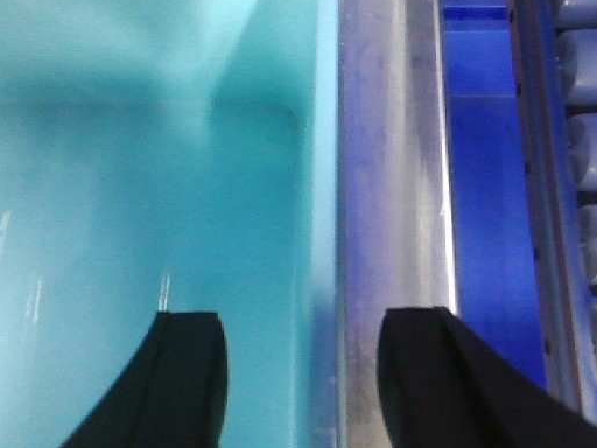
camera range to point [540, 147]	0.23 metres.
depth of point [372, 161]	0.22 metres.
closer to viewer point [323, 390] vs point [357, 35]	Point [323, 390].
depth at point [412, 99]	0.23 metres.
